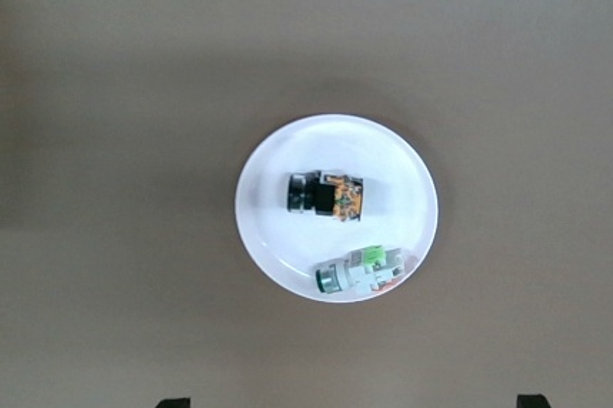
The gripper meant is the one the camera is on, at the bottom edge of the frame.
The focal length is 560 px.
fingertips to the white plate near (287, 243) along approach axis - 36.8 cm
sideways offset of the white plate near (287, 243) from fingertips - 8.4 cm left
